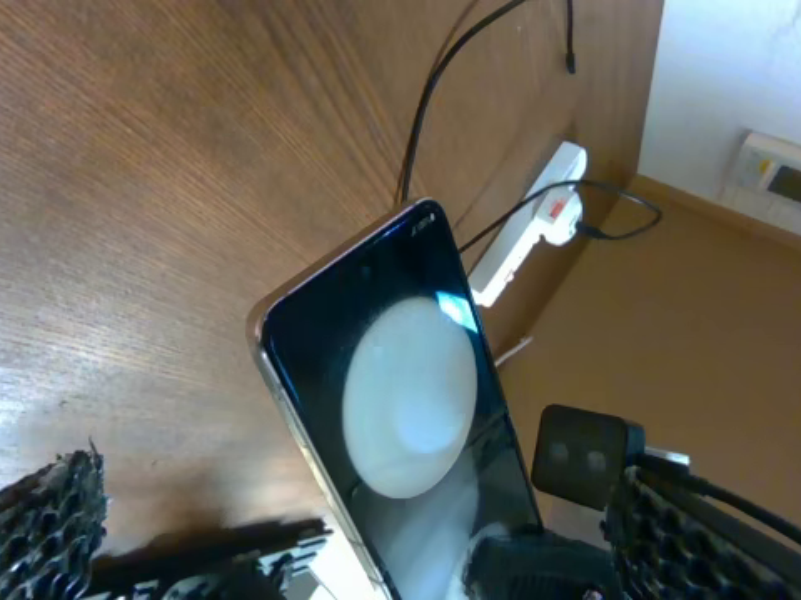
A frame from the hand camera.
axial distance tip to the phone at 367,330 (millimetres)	49
